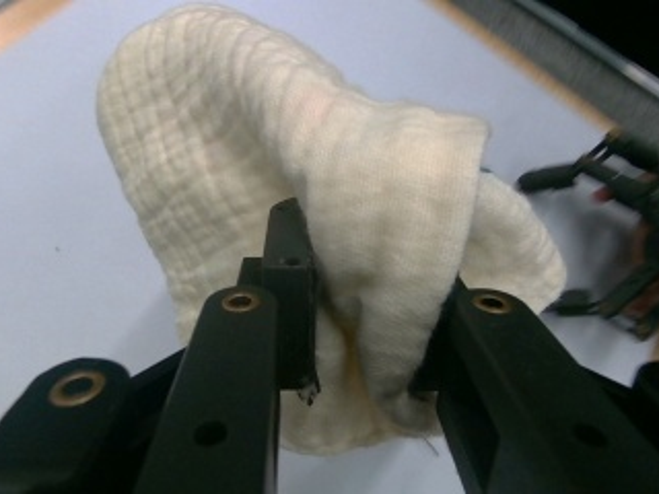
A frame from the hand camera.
Could you estimate how far pixel (x=147, y=311) is from the camera?
26.7 centimeters

How much extra distance from the camera does pixel (x=480, y=75) have compared with pixel (x=71, y=66)?
8.0 centimeters

Estimate the camera's range to pixel (x=204, y=268).
13.6 centimeters

